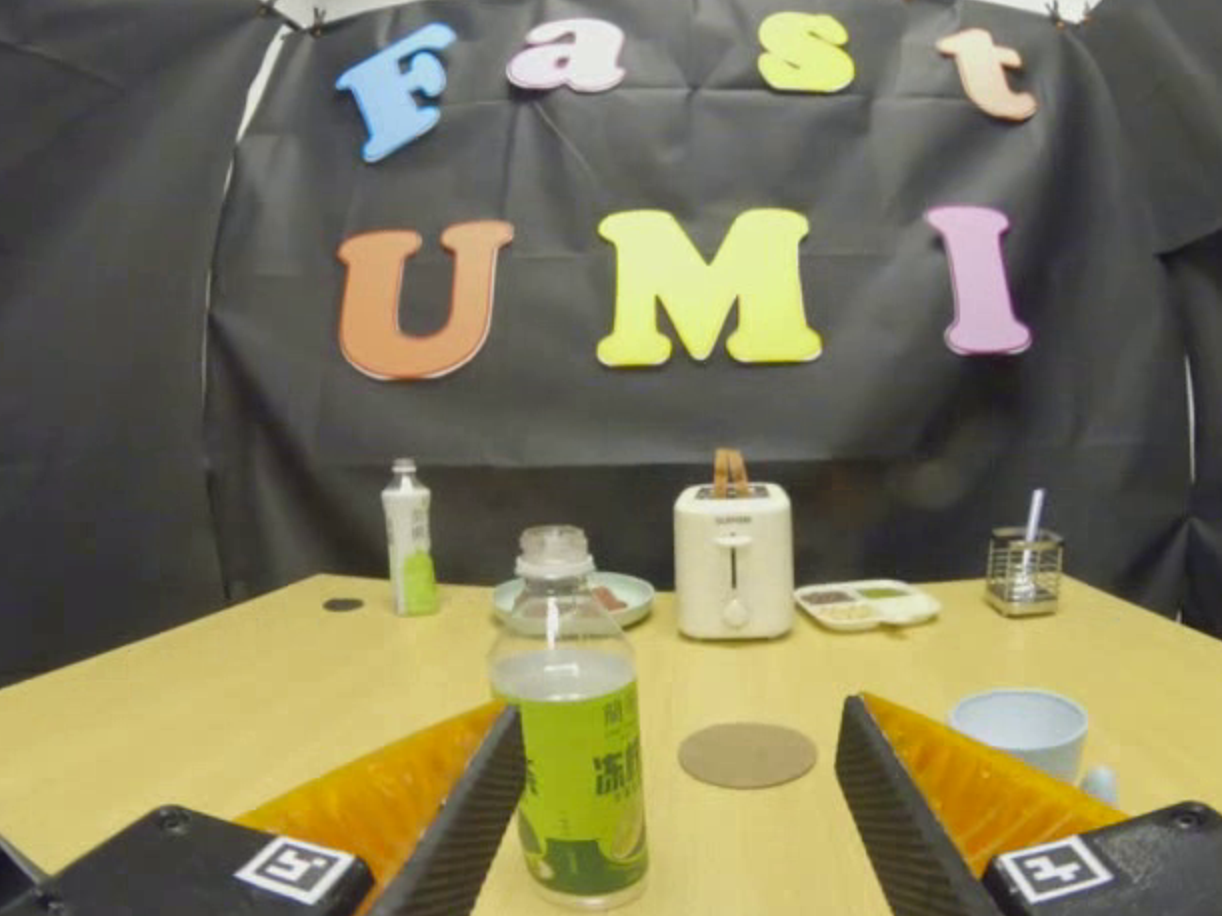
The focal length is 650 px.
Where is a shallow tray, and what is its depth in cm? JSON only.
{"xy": [865, 603], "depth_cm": 72.9}
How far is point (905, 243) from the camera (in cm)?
90.5
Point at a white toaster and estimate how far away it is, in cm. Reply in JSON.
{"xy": [733, 559], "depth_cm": 65.4}
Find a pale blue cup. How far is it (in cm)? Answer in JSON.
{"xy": [1023, 725], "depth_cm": 28.8}
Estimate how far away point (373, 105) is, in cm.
86.7
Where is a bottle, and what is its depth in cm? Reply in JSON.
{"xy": [571, 725], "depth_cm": 21.8}
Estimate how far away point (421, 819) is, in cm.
9.0
